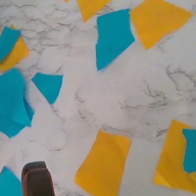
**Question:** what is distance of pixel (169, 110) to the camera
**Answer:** It's roughly 28.1 cm from the lens.

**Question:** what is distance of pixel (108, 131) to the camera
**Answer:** It's roughly 30.3 cm from the lens.

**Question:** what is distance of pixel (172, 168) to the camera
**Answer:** It's roughly 26.4 cm from the lens.

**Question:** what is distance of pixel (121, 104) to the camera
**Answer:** It's roughly 30.5 cm from the lens.

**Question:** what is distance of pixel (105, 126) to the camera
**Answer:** It's roughly 30.6 cm from the lens.

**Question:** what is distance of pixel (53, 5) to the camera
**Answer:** It's roughly 39.1 cm from the lens.

